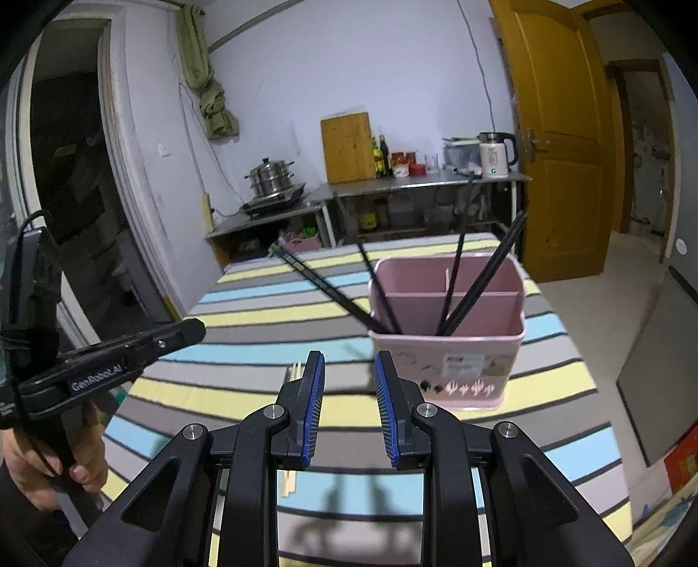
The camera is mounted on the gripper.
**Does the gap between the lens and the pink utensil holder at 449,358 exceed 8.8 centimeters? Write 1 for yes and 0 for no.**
1

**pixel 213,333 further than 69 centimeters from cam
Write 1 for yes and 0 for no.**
0

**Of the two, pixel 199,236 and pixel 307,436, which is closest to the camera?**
pixel 307,436

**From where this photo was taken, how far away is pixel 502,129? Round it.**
about 124 centimeters

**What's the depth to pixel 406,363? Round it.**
about 24 centimeters

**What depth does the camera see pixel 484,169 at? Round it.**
about 108 centimeters

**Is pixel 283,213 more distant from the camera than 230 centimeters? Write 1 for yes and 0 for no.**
0

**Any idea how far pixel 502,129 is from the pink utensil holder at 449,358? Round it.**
about 174 centimeters

